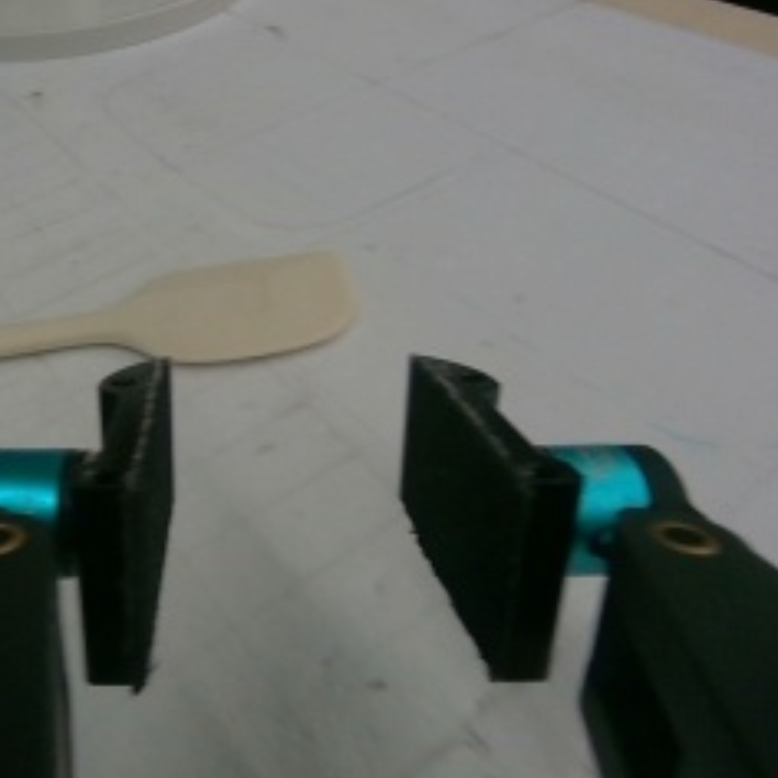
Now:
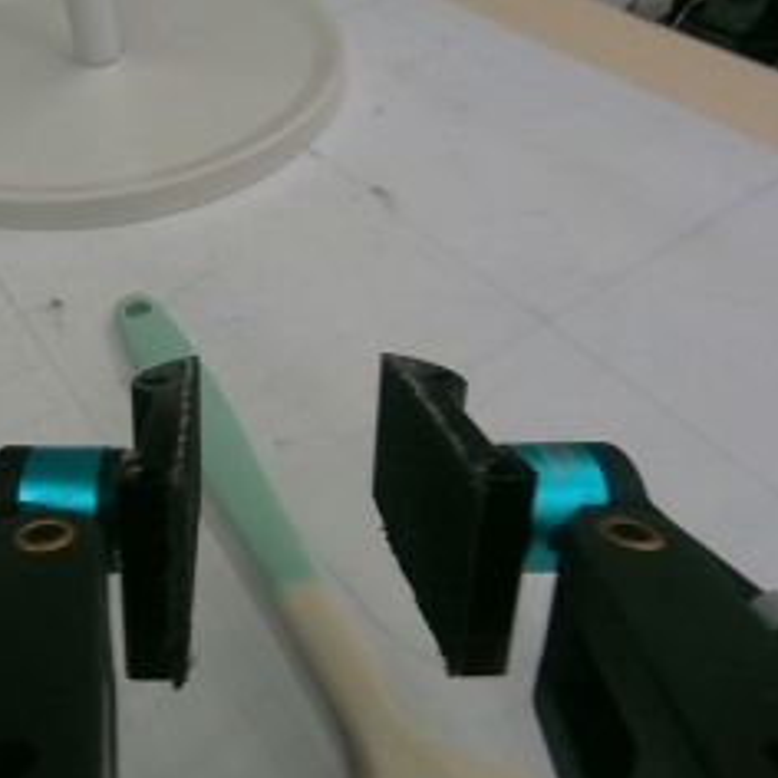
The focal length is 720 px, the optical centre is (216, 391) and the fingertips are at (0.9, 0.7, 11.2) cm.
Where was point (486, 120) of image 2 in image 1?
out of view
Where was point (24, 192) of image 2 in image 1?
[11, 31]
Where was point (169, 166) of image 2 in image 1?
[118, 13]
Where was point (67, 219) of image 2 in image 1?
[42, 49]
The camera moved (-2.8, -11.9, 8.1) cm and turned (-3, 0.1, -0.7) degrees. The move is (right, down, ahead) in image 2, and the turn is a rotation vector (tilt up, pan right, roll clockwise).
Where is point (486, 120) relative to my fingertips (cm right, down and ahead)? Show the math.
In image 1: out of view, so can't triangulate
Estimated depth ≈ 27.1 cm
Right of the camera = (x − centre x) × depth ÷ focal length = (486 − 216) × 27.1 ÷ 720 = 10.2 cm
Down from the camera = (y − centre y) × depth ÷ focal length = (120 − 391) × 27.1 ÷ 720 = -10.2 cm
Offset = (right, down, depth) − fingertips = (10.2, -10.2, 27.1) − (0.9, 0.7, 11.2) = (9.3, -10.9, 15.9) cm
Between the fingers? no
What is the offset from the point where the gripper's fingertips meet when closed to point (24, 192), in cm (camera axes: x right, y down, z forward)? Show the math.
In image 1: (11, 31)
Lens distortion: small
With the camera's turn undone = (11, 31) rotated by (3, -0.1, 0.7) degrees = (9, -20)
Disparity in y = -20 − 192 = -212 px
Pixels from centre = -20 − 391 = -411 px
Depth = (focal length × move down − pixels from centre × move ahead) ÷ disparity = (720 × (-11.9) − (-411) × 8.1) ÷ (-212) = (-8568 − (-3329.1)) ÷ (-212) = -5238.9 ÷ (-212) = 24.7 cm
Right of the camera = (x − centre x) × depth ÷ focal length = (24 − 216) × 24.7 ÷ 720 = -6.6 cm
Down from the camera = (y − centre y) × depth ÷ focal length = (192 − 391) × 24.7 ÷ 720 = -6.8 cm
Offset = (right, down, depth) − fingertips = (-6.6, -6.8, 24.7) − (0.9, 0.7, 11.2) = (-7.5, -7.5, 13.5) cm
Between the fingers? no
